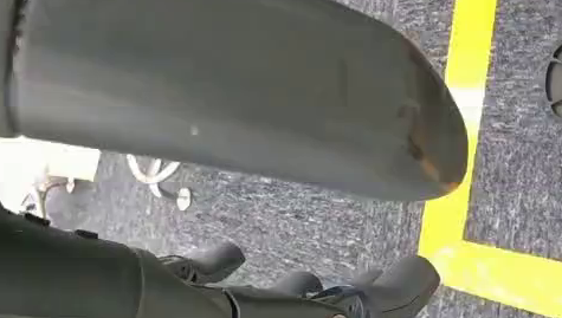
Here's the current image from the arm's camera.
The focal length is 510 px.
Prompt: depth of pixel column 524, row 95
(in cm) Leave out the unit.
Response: 63.2

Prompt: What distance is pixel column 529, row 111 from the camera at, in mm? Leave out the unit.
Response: 624

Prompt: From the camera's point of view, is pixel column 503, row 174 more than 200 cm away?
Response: nope

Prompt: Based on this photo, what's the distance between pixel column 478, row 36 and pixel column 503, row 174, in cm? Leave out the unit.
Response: 19.8

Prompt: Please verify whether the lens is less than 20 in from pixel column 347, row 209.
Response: nope

